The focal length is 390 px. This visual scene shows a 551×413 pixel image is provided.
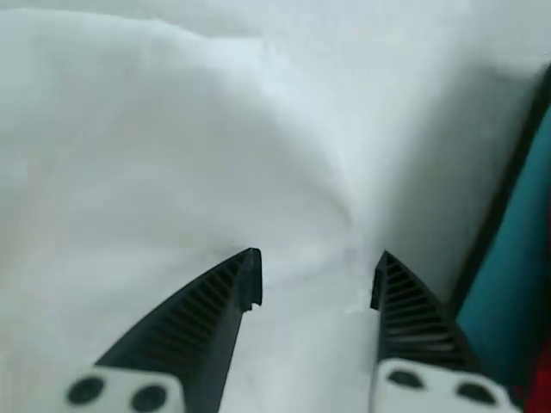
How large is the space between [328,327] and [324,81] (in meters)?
0.088

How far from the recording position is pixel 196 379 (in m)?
0.080

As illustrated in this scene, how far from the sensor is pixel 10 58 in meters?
0.125

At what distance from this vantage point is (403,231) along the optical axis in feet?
0.458

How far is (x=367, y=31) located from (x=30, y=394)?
7.02 inches

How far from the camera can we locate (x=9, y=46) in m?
0.124

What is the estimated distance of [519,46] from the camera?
0.435ft

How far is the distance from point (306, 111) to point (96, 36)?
0.072 meters

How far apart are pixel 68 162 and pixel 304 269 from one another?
0.291 ft

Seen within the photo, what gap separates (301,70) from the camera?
0.427 ft

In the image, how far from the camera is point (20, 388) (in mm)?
143

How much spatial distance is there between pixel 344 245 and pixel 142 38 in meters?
0.097

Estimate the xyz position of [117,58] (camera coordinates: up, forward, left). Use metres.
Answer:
(0.048, 0.127, 0.054)

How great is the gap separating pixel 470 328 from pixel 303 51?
0.102 meters

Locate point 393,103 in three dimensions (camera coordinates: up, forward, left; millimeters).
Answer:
(35, 133, -38)

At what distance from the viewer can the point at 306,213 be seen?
0.137m

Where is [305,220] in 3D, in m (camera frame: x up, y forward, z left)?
(-0.005, 0.138, -0.008)

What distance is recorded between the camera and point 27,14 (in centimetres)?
12.3
